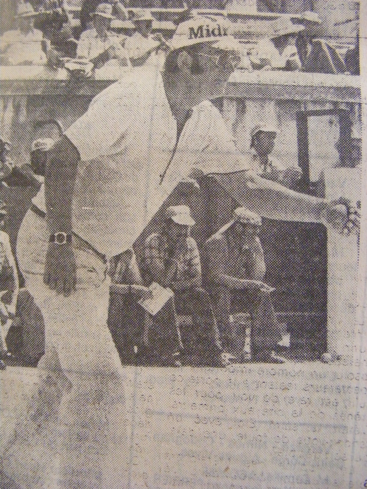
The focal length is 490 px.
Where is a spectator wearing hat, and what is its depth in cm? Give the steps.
Position in the image: (183, 280)
Endpoints: (167, 209), (214, 363)
Span in the image = sqrt((214 - 167)^2 + (363 - 209)^2) = 161 px
Actual span: about 124.9 cm
Depth = focal length * actual span / span in the image = 490 * 124.9 / 161 = 380.1 cm
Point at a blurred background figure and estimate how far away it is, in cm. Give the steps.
Position in the image: (268, 161)
Endpoints: (252, 129), (292, 189)
Span in the image = sqrt((292 - 252)^2 + (189 - 129)^2) = 72 px
Actual span: about 56.6 cm
Depth = focal length * actual span / span in the image = 490 * 56.6 / 72 = 385.2 cm
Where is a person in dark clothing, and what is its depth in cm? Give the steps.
Position in the image: (242, 284)
Endpoints: (235, 210), (263, 360)
Span in the image = sqrt((263 - 235)^2 + (360 - 210)^2) = 153 px
Actual span: about 117.8 cm
Depth = focal length * actual span / span in the image = 490 * 117.8 / 153 = 377.3 cm
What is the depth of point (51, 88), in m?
3.96
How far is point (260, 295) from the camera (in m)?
3.77
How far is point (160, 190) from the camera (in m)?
3.83
